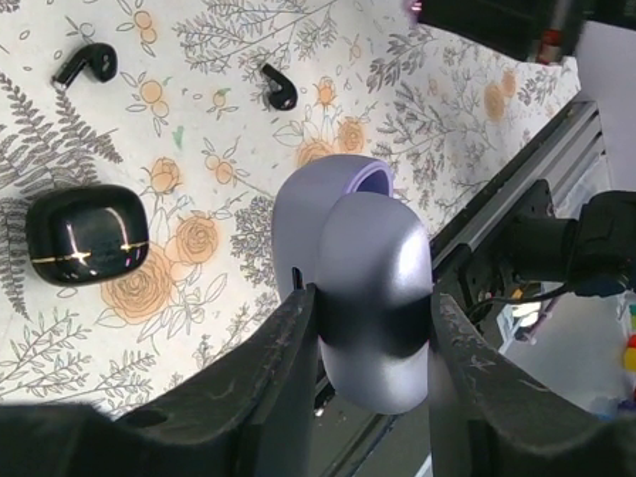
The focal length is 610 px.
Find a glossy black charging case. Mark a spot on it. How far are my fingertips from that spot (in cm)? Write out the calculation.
Where the fingertips would meet: at (370, 305), depth ≈ 14.9 cm
Glossy black charging case: at (85, 222), depth ≈ 26.9 cm
Ahead = object depth - fingertip depth = 26.9 - 14.9 = 12.0 cm
Right of the fingertips ≈ -12.8 cm
Down from the fingertips ≈ -2.1 cm
Total distance = sqrt(ahead^2 + right^2 + down^2) = sqrt(12.0^2 + (-12.8)^2 + (-2.1)^2) = 17.7 cm
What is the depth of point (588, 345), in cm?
80.2
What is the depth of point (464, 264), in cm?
54.6
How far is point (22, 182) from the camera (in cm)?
26.9
